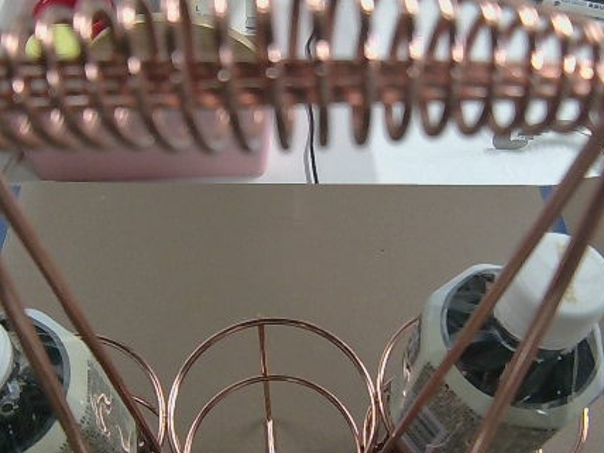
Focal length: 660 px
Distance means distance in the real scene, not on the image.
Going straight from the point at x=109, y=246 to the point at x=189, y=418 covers 14.2 cm.
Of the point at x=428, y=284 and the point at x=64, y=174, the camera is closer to the point at x=428, y=284.
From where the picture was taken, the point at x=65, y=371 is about 20.5 cm away.
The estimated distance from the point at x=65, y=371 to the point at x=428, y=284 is 28.8 cm.
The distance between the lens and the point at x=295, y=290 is 43.8 cm.
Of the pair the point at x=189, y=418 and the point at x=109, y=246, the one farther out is the point at x=109, y=246.
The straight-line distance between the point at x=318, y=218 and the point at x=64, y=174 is 27.3 cm.
